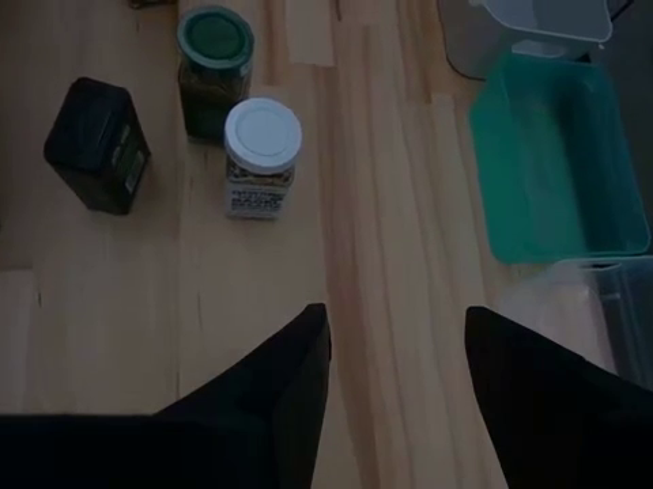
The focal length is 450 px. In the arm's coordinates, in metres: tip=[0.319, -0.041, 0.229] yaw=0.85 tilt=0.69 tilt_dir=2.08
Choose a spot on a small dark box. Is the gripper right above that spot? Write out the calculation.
Small dark box: at (97, 151)
Going straight down, the gripper lands at: (290, 357)
Error right in the picture ≈ -0.126 m
Error up in the picture ≈ 0.109 m
Picture right, in the arm's axes = (cos(yaw), sin(yaw)) = (cos(0.85), sin(0.85)) = (0.660, 0.751)
Picture up, in the arm's axes = (-sin(yaw), cos(yaw)) = (-0.751, 0.660)
Move = error right × picture right + error up × picture up = -0.126 × (0.660, 0.751) + 0.109 × (-0.751, 0.660) = (-0.165, -0.023) m
Target = tip + move = (0.319, -0.041) + (-0.165, -0.023) = (0.154, -0.064) m
Length of the move = √((-0.165)² + (-0.023)²) = 0.167 m
Lined up (within 0.02 m)? 0.167 ≥ 0.02, so no
